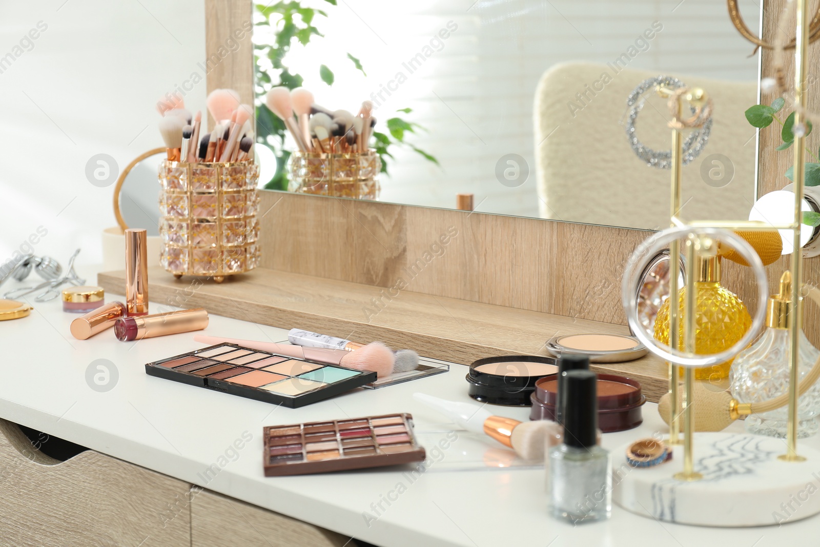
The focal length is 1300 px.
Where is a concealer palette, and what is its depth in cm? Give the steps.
Position in the image: (260, 375)
Edges: (145, 365), (373, 380)
Apparent span = sqrt((373 - 145)**2 + (380 - 365)**2) = 228 px
Real span ~ 16.6 cm
Distance = focal length * real span / apparent span = 1300 * 16.6 / 228 = 94.6 cm
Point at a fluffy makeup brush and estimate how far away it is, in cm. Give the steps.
Position in the image: (341, 358)
Edges: (193, 338), (393, 361)
Apparent span = sqrt((393 - 193)**2 + (361 - 338)**2) = 201 px
Real span ~ 14.9 cm
Distance = focal length * real span / apparent span = 1300 * 14.9 / 201 = 96.4 cm
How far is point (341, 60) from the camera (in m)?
1.22
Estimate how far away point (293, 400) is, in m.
0.89
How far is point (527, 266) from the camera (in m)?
1.10
